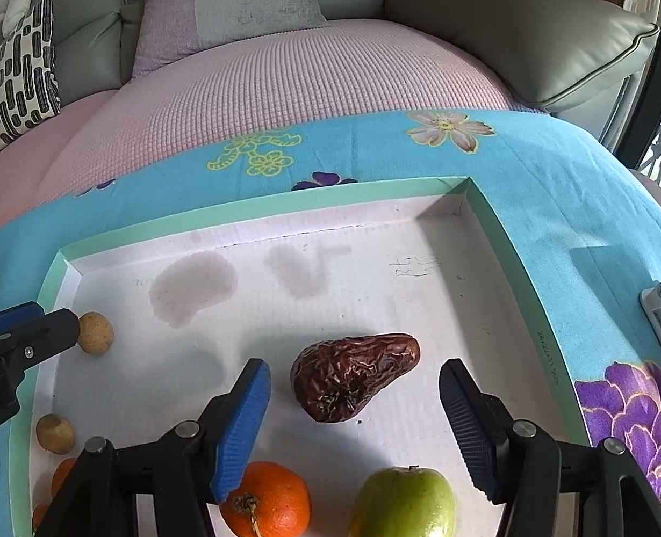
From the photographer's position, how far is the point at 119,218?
0.235 metres

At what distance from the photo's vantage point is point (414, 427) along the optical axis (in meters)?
0.128

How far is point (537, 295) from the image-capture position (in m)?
0.129

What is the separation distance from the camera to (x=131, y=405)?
143 millimetres

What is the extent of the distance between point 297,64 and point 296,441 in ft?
1.390

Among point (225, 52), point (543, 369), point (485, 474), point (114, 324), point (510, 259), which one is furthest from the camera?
point (225, 52)

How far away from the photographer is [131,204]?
24.3 cm

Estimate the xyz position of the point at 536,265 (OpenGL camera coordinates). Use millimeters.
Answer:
(122, 3, -169)

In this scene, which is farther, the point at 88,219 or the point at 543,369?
the point at 88,219

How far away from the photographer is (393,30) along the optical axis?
0.470m

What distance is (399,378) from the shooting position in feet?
0.469

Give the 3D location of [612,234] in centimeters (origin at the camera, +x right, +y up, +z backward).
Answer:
(20.8, 2.8, -17.7)

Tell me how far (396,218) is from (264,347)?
0.110 m

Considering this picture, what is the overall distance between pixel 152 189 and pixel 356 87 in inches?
9.46

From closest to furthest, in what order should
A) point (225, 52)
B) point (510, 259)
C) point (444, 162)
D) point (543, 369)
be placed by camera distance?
1. point (543, 369)
2. point (510, 259)
3. point (444, 162)
4. point (225, 52)

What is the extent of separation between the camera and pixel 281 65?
0.376 metres

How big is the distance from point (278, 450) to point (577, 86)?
491 millimetres

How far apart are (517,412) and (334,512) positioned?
0.308 ft

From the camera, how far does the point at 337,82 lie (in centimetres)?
33.7

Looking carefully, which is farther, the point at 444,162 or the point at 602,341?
the point at 444,162

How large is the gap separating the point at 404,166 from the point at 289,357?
161 millimetres

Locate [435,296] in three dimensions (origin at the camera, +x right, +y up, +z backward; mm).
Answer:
(55, -14, -167)
